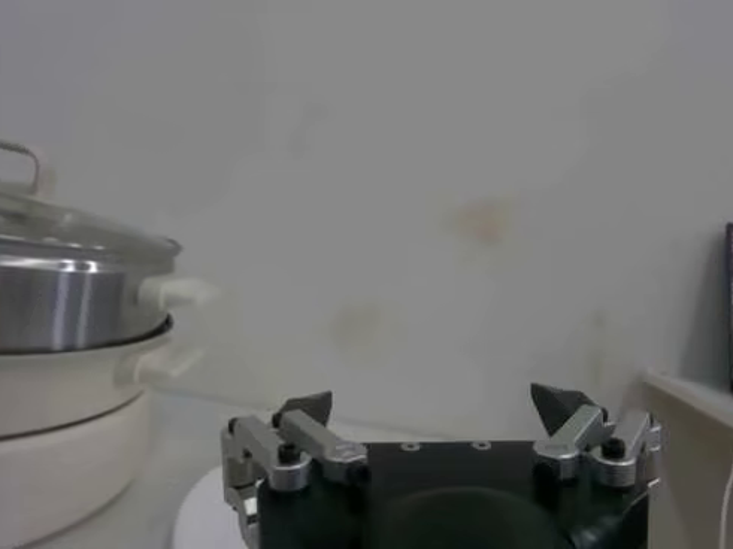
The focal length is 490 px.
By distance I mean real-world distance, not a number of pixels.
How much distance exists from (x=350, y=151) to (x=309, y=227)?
11.8 centimetres

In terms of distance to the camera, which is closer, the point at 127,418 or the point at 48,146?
the point at 127,418

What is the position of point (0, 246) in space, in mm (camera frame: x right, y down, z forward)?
(-222, -17, 319)

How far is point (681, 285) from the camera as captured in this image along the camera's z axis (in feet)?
2.324

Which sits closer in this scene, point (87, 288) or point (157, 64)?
point (87, 288)

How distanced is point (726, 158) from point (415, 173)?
47.5cm

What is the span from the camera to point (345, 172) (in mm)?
683

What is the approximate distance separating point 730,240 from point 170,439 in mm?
811

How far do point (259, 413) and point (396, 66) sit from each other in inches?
19.85

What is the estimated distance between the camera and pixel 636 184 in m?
0.693

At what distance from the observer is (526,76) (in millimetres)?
675

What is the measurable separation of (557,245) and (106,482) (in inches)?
23.82

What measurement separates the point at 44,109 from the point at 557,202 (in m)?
0.698

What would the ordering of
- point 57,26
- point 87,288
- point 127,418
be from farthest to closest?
point 57,26 → point 127,418 → point 87,288

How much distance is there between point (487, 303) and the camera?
0.703 m

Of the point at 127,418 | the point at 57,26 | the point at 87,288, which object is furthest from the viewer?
the point at 57,26

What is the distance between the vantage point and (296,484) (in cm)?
14.2

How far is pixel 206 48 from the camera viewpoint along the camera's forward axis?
673 mm

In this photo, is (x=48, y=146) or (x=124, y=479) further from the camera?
(x=48, y=146)

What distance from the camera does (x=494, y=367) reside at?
2.332ft

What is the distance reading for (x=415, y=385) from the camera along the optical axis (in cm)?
71.0

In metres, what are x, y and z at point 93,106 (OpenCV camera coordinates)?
(-0.353, -0.218, 0.674)

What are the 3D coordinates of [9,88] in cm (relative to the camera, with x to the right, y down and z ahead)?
(-45.0, -23.5, 66.8)
